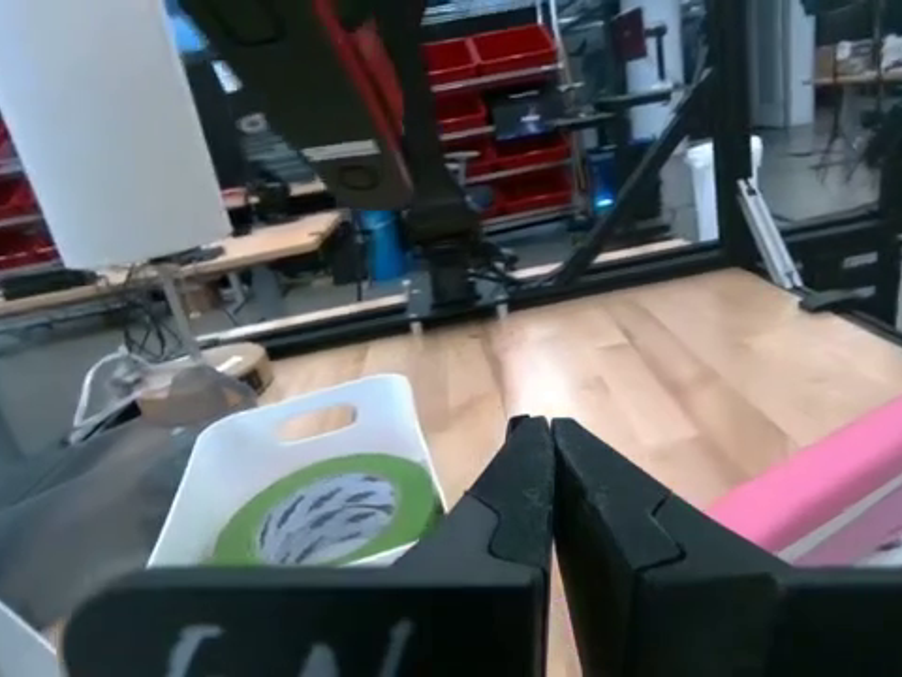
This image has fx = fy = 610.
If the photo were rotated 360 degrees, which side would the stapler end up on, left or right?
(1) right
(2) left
1
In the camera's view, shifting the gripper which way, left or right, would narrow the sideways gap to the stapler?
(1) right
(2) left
1
